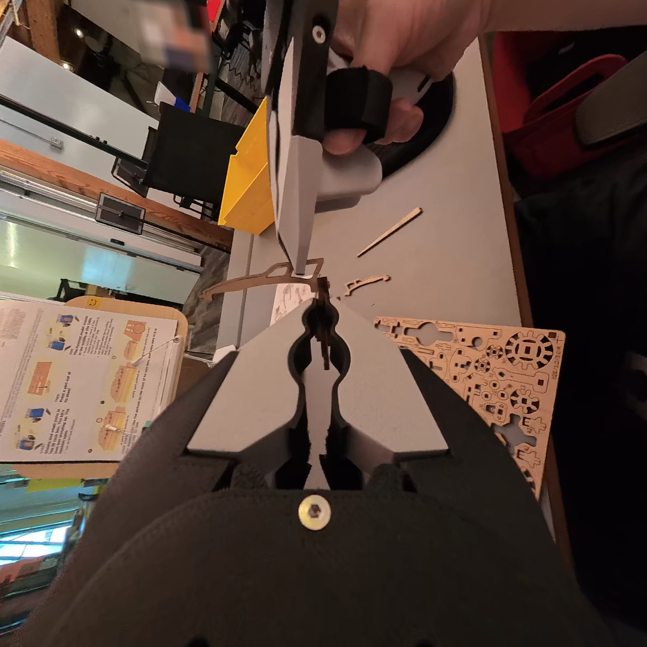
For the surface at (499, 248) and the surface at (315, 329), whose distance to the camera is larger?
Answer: The surface at (499, 248)
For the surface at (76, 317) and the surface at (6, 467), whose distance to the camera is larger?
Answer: The surface at (6, 467)
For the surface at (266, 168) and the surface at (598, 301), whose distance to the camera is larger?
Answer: The surface at (266, 168)
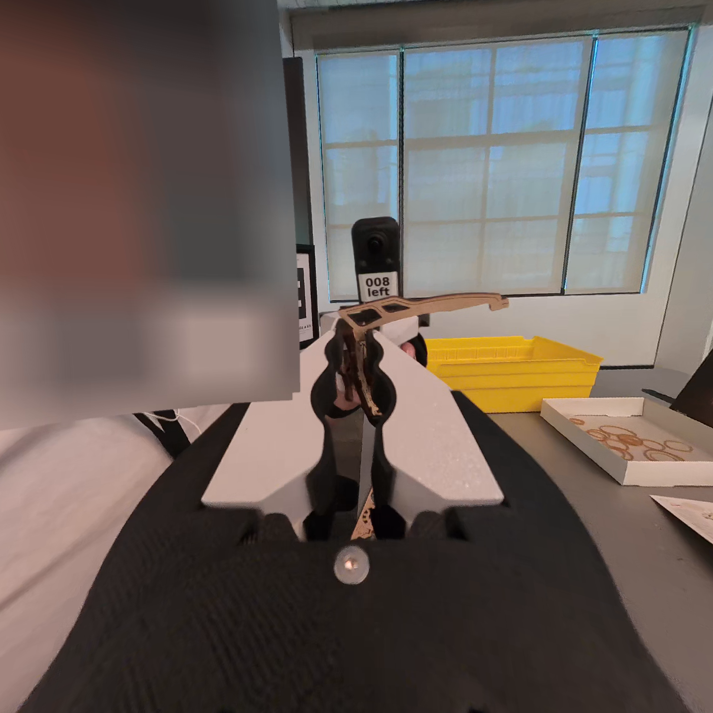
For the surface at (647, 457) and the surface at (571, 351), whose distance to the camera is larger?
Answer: The surface at (571, 351)
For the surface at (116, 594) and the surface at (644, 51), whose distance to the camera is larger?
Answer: The surface at (644, 51)
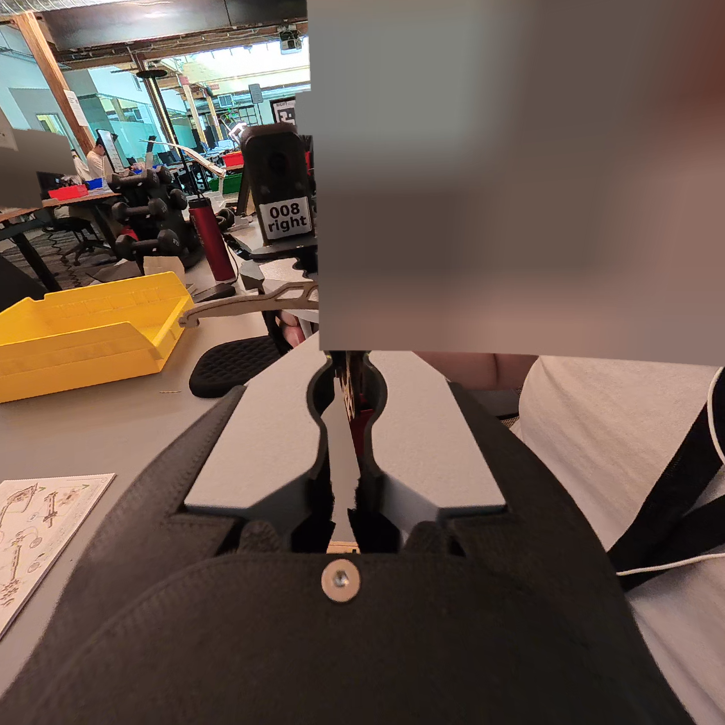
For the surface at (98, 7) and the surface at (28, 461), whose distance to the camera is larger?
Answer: The surface at (98, 7)
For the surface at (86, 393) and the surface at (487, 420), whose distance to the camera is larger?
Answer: The surface at (86, 393)
